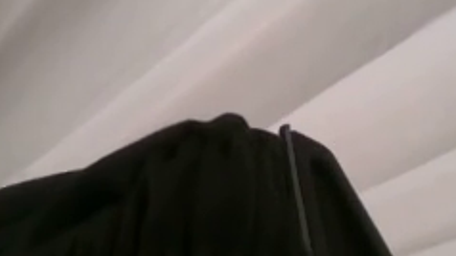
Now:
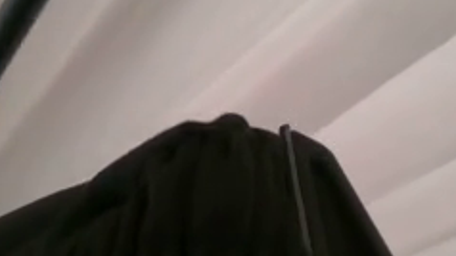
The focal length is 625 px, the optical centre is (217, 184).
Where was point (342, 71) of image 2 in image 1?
[287, 69]
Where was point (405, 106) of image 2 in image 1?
[351, 110]
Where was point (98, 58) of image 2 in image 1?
[34, 38]
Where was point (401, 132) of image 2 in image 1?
[347, 138]
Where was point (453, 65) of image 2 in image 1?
[400, 71]
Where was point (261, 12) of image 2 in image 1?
[203, 0]
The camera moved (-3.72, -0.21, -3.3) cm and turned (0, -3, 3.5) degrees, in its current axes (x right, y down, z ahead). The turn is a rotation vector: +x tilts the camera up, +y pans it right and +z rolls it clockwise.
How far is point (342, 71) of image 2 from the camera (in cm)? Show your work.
Same point in image 1: (287, 69)
Lens distortion: small
Without the rotation = (287, 69) rotated by (0, 3, -3.5) degrees = (313, 63)
Disparity in x = 313 - 342 = -29 px
Pixels from centre = 313 - 217 = 96 px
Depth = (focal length × move right - pixels from centre × move ahead) / disparity = (625 × (-3.72) - 96 × (-3.3)) / (-29) = (-2325 - (-316.8)) / (-29) = -2008.2 / (-29) = 69.2 cm
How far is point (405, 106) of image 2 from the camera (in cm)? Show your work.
Same point in image 1: (351, 110)
Lens distortion: small
Without the rotation = (351, 110) rotated by (0, 3, -3.5) degrees = (381, 100)
Disparity in x = 381 - 405 = -24 px
Pixels from centre = 381 - 217 = 164 px
Depth = (focal length × move right - pixels from centre × move ahead) / disparity = (625 × (-3.72) - 164 × (-3.3)) / (-24) = (-2325 - (-541.2)) / (-24) = -1783.8 / (-24) = 74.3 cm
